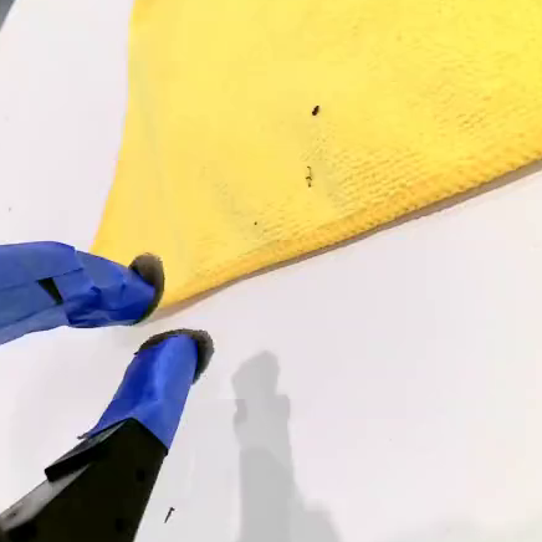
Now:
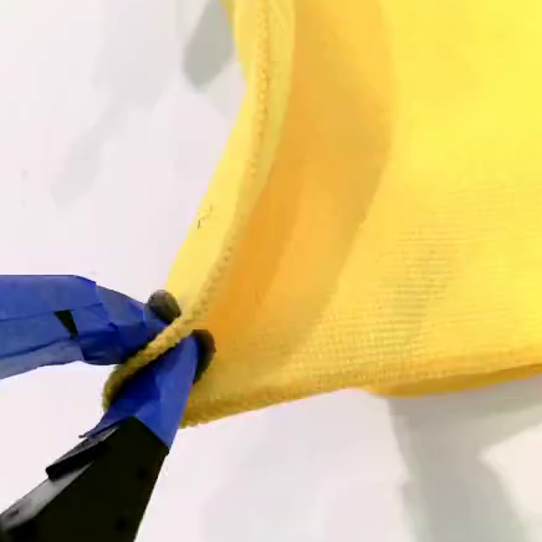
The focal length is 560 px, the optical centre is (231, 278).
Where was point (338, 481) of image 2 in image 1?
[71, 409]
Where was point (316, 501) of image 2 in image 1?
[51, 430]
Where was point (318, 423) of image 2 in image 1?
[74, 346]
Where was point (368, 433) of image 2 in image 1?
[104, 357]
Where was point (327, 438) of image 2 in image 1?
[76, 362]
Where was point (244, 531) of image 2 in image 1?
out of view
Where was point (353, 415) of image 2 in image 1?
[99, 338]
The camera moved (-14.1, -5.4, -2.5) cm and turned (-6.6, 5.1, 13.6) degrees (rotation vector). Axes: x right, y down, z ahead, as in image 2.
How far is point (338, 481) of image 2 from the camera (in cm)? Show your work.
Same point in image 1: (71, 409)
Lens distortion: small
Corrected for the turn = (71, 409) rotated by (6.6, -5.1, -13.6) degrees = (49, 385)
Disparity in x = 49 - 338 = -289 px
Pixels from centre = 49 - 231 = -182 px
Depth = (focal length * move right - pixels from centre * move ahead) / disparity = (560 * (-14.1) - (-182) * (-2.5)) / (-289) = (-7896 - 455) / (-289) = -8351 / (-289) = 28.9 cm
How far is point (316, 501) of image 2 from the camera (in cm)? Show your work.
Same point in image 1: (51, 430)
Lens distortion: small
Corrected for the turn = (51, 430) rotated by (6.6, -5.1, -13.6) degrees = (35, 410)
Disparity in x = 35 - 316 = -281 px
Pixels from centre = 35 - 231 = -196 px
Depth = (focal length * move right - pixels from centre * move ahead) / disparity = (560 * (-14.1) - (-196) * (-2.5)) / (-281) = (-7896 - 490) / (-281) = -8386 / (-281) = 29.8 cm
